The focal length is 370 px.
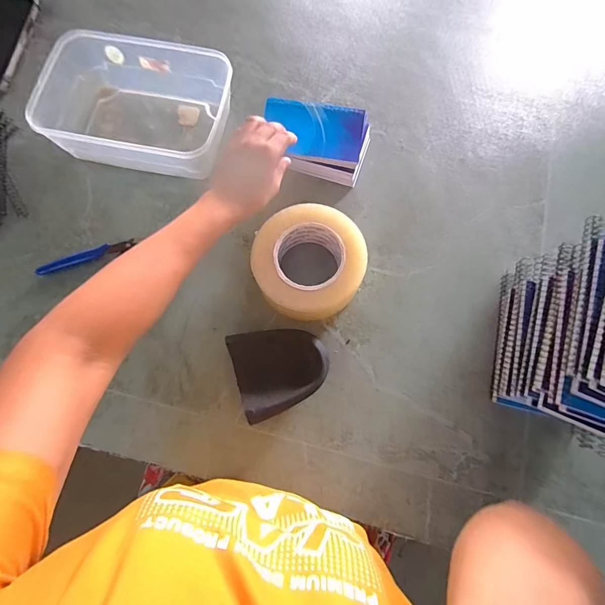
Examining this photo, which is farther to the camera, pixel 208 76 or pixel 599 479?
pixel 208 76

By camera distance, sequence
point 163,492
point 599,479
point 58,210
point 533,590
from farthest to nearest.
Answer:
1. point 58,210
2. point 599,479
3. point 163,492
4. point 533,590

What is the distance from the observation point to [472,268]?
46.9 cm

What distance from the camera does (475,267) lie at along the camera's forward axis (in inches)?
18.48

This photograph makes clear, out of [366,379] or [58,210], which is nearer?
[366,379]

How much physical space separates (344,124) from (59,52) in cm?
37.8

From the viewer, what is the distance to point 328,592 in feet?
0.791

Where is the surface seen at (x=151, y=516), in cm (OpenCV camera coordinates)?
(-10.3, 14.6, 25.4)

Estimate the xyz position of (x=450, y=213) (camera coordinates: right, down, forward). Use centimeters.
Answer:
(19.5, -11.7, 48.9)

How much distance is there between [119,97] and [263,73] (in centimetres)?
21.4

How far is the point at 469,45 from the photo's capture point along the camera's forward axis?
0.571 m

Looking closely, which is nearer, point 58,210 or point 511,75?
point 58,210

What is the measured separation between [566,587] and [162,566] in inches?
8.85

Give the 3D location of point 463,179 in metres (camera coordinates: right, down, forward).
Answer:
(0.218, -0.167, 0.502)

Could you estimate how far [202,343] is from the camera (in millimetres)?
451

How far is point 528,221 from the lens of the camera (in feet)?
1.602

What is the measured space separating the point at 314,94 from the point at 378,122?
102 millimetres

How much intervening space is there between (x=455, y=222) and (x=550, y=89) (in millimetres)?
269

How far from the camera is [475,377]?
0.435 metres

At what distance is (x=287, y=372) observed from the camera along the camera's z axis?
41.8cm

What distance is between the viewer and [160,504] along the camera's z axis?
27.0 cm

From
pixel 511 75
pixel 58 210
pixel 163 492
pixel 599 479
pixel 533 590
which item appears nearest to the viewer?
pixel 533 590

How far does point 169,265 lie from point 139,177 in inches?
9.19
